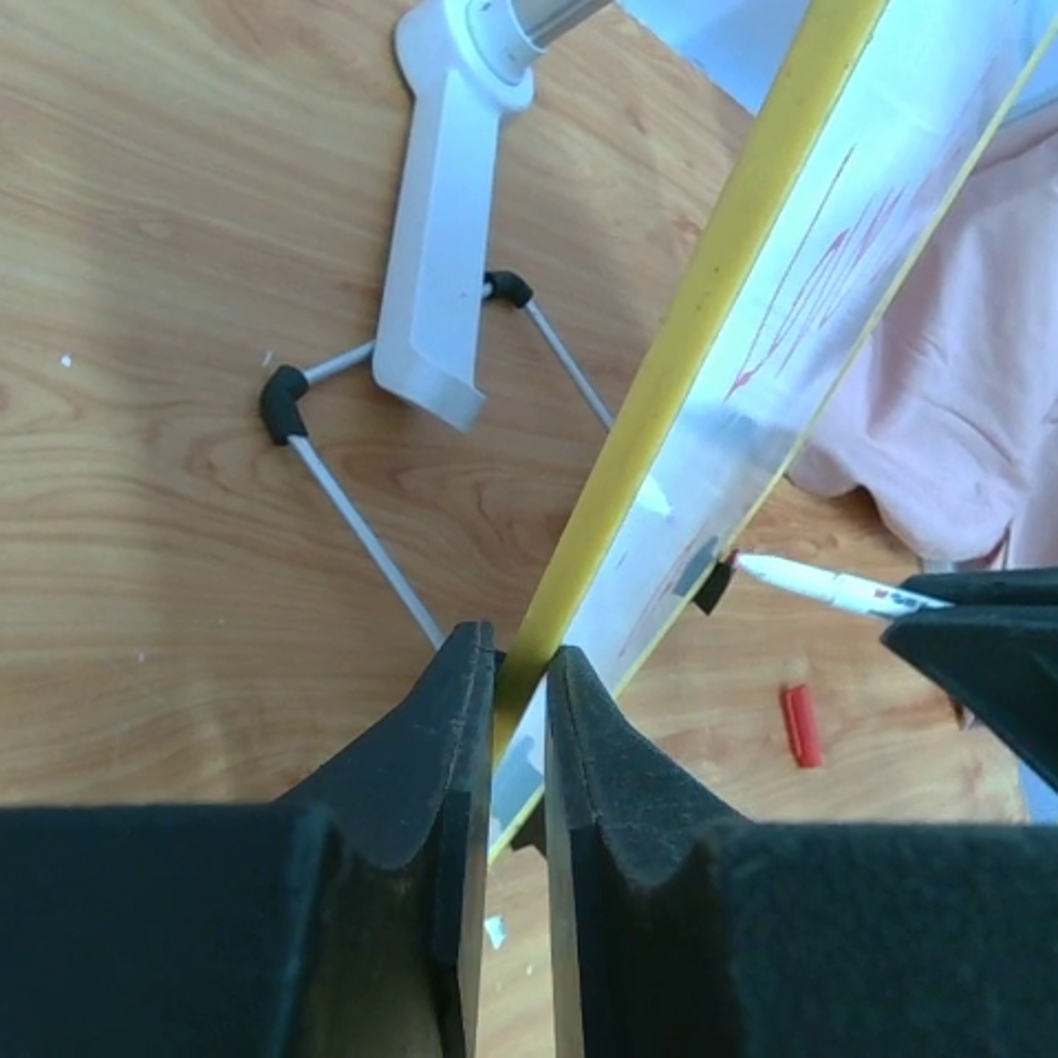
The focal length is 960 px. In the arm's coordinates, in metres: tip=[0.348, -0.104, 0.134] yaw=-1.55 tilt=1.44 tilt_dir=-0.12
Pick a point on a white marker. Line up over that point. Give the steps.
White marker: pixel (860, 596)
Going straight down, the gripper lands at: (140, 784)
Offset right in the picture ≈ 0.136 m
Offset up in the picture ≈ 0.059 m
Picture right, in the arm's axes = (cos(yaw), sin(yaw)) = (cos(-1.55), sin(-1.55)) = (0.021, -1.000)
Picture up, in the arm's axes = (-sin(yaw), cos(yaw)) = (1.000, 0.021)
Move = offset right · picture right + offset up · picture up = 0.136 · (0.021, -1.000) + 0.059 · (1.000, 0.021) = (0.062, -0.135) m
New position = tip + move = (0.348, -0.104) + (0.062, -0.135) = (0.410, -0.239) m
Length of the move = √(0.062² + (-0.135)²) = 0.149 m
Lined up to begin with (within 0.02 m)? 0.149 ≥ 0.02, so no
